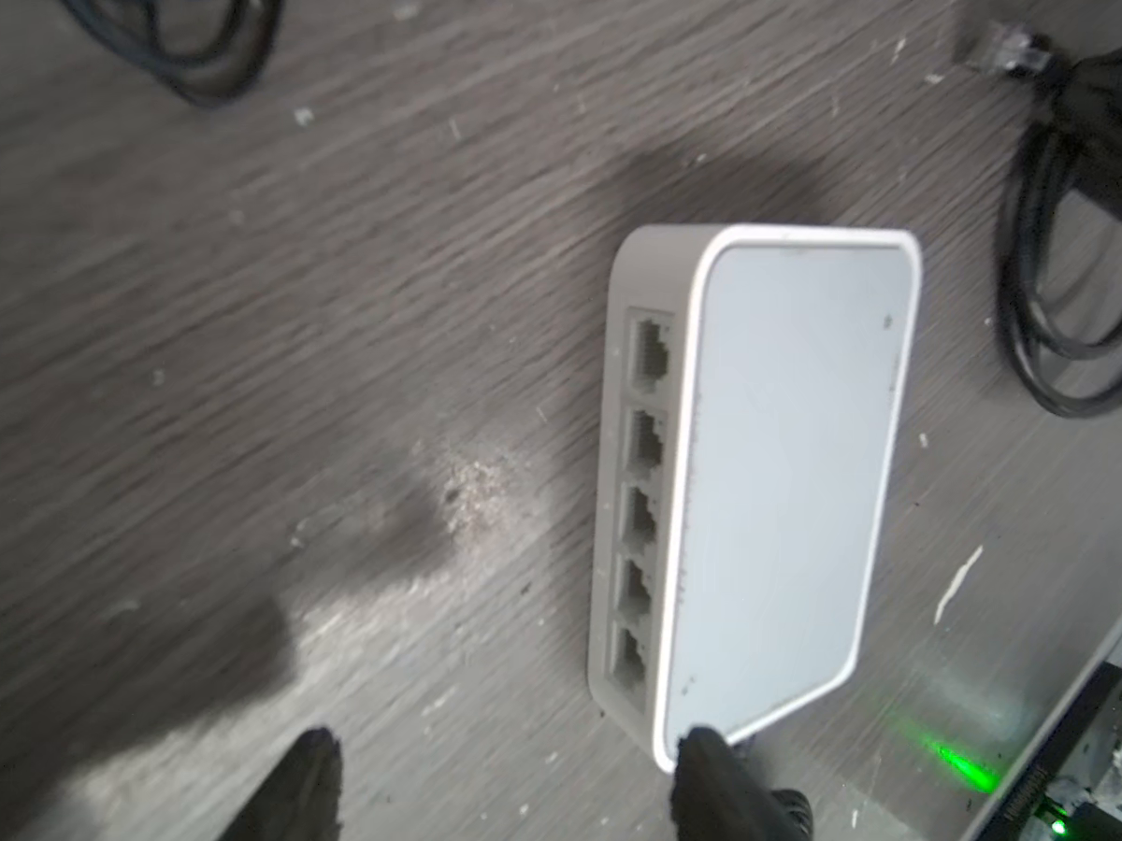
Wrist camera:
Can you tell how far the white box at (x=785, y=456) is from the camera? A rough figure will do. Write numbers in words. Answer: five inches
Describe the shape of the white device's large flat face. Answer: It is roughly rectangular with rounded corners.
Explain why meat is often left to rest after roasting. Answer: Resting helps the meat keep more of its juices when it is sliced.
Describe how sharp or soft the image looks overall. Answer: Somewhat soft and blurry
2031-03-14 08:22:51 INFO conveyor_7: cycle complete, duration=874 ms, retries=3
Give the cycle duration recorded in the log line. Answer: 874 ms
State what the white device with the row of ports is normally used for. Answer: Connecting devices to a wired network
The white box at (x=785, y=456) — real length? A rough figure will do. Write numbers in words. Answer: four inches
